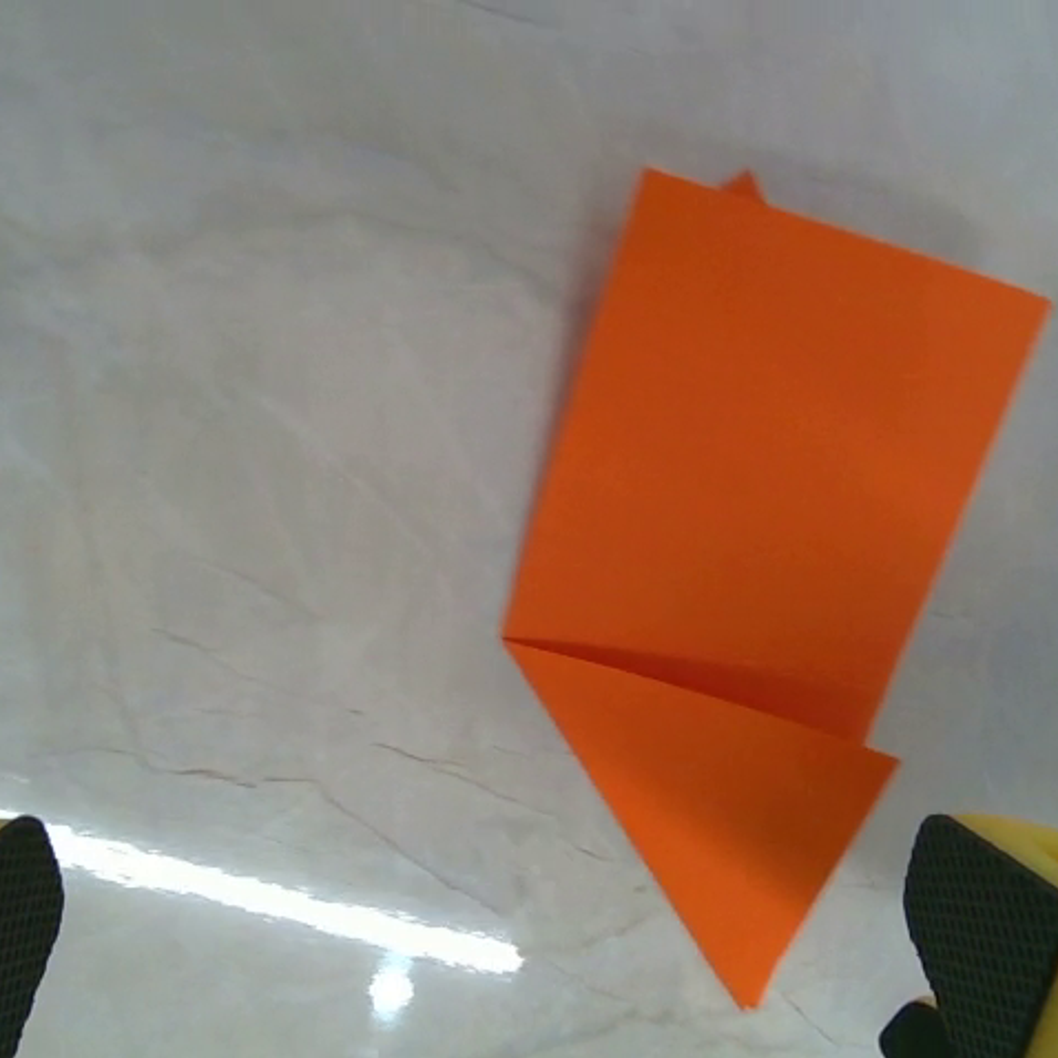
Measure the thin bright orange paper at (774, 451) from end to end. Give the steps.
Actual span ≈ 15.3 cm
Opposite edges: (640, 853), (848, 232)
Span in pixels = √((848 − 640)² + (853 − 232)²) = 655 px
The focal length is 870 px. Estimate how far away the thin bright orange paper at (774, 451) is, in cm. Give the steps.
Depth = focal length × actual span ÷ span in pixels = 870 × 15.3 ÷ 655 = 20.3 cm
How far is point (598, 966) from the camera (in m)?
0.221
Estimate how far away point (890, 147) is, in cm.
20.6
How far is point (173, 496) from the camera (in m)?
0.169
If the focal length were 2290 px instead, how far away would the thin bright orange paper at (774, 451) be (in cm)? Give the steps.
Depth = focal length × actual span ÷ span in pixels = 2290 × 15.3 ÷ 655 = 53.5 cm
